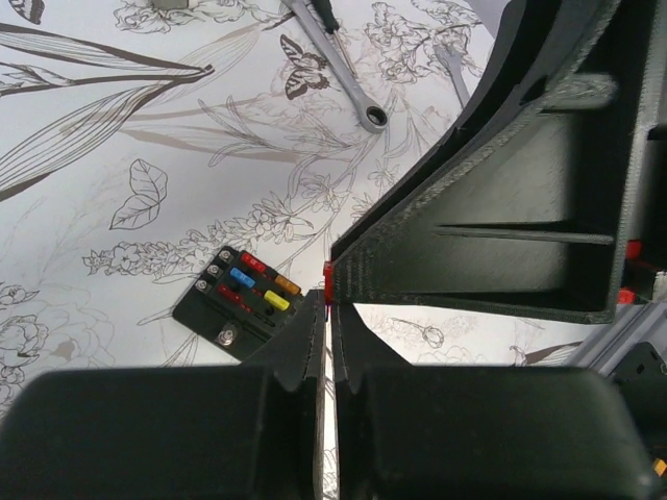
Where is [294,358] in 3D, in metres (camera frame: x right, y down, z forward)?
(-0.008, 0.022, 0.084)

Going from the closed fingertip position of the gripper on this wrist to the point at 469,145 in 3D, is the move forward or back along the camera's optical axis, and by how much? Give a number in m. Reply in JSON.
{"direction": "back", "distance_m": 0.030}

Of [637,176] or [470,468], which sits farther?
[637,176]

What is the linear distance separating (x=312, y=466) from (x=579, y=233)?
9.4cm

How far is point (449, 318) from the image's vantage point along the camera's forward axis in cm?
39.1

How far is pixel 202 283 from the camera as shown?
0.31 m

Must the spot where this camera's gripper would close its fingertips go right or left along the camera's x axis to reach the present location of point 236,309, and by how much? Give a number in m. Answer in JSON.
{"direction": "left", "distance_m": 0.065}

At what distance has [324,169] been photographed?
1.319 feet

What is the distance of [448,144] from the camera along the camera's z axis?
14.3 centimetres

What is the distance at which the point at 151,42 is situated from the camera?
38.1cm

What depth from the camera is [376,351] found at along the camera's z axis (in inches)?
3.48

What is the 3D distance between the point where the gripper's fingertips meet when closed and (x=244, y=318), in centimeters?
16.2

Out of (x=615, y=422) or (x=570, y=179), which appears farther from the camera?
(x=570, y=179)

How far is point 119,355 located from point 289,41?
36.6 cm

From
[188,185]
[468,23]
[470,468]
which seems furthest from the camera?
[468,23]

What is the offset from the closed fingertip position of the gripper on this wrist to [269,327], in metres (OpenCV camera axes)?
(-0.041, 0.038, 0.151)

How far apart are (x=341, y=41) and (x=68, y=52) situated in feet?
0.92

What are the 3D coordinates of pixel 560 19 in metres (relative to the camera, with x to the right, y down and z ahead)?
(0.062, -0.063, 0.110)

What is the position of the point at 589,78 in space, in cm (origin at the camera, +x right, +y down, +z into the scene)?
(6.4, -4.4, 10.2)

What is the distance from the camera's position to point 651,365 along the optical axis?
1.413 feet

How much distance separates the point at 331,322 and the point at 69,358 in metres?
0.23

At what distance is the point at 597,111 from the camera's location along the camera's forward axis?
0.357ft

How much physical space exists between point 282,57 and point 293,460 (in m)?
0.45

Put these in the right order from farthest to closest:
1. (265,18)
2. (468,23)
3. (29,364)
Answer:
1. (468,23)
2. (265,18)
3. (29,364)

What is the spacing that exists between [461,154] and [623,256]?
0.05 metres

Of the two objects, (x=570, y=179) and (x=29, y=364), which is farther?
(x=29, y=364)

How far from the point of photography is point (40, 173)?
0.30 metres
